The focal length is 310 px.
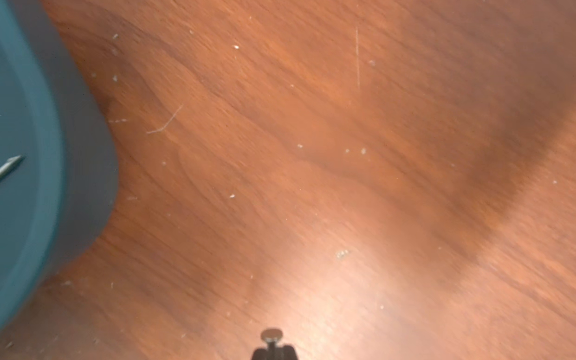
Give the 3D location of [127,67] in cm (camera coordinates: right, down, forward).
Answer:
(-7.4, -4.8, 14.0)

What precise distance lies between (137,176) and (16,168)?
5.2cm

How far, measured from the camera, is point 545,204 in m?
0.164

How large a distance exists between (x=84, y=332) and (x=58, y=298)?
1.9cm

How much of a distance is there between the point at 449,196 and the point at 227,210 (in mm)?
110

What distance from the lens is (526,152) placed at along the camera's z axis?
162 millimetres

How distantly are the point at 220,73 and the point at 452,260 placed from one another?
143mm

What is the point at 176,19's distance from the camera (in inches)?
5.60

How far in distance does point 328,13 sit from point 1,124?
6.18 inches

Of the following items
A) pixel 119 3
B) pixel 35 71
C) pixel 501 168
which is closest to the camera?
pixel 35 71

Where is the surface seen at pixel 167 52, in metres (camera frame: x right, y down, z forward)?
(-0.056, -0.055, 0.142)

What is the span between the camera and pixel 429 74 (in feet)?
0.511

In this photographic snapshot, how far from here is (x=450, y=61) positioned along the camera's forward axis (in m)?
0.157

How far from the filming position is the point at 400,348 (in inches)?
6.25

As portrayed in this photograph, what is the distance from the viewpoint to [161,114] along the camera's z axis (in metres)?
0.143

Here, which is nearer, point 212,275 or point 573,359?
point 212,275

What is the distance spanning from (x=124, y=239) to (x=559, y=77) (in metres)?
0.226

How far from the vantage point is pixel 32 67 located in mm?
76

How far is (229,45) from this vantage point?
14.5 cm

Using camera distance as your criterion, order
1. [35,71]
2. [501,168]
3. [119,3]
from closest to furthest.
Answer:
[35,71], [119,3], [501,168]

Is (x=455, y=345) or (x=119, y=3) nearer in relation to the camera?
(x=119, y=3)

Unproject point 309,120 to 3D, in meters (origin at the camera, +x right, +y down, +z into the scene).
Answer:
(0.010, -0.027, 0.150)

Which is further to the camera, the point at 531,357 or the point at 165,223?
the point at 531,357
